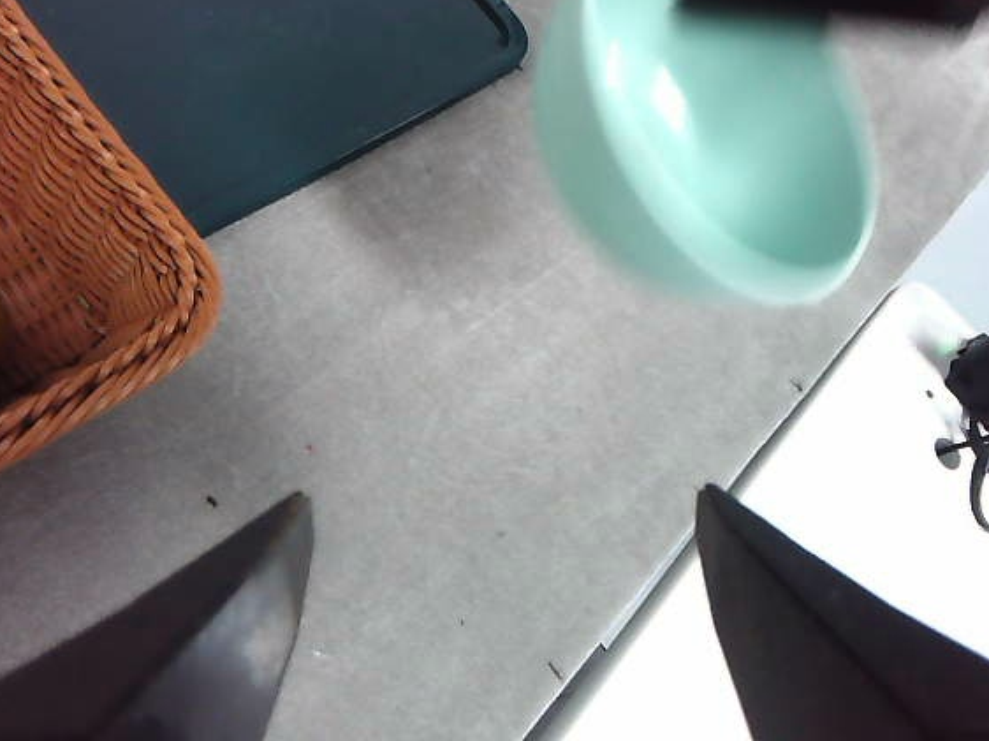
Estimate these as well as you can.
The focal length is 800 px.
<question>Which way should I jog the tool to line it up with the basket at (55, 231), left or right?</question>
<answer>Left</answer>
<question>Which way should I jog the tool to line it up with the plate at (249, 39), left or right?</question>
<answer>Left</answer>
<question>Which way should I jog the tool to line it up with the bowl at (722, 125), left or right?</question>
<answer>Right</answer>
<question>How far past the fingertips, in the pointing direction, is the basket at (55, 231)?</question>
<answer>19.8 cm</answer>
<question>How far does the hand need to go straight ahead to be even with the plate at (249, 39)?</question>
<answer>32.3 cm</answer>
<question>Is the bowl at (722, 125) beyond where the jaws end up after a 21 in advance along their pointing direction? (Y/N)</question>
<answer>N</answer>
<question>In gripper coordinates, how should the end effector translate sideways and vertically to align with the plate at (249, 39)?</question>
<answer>Left 13.1 cm / up 6.2 cm</answer>
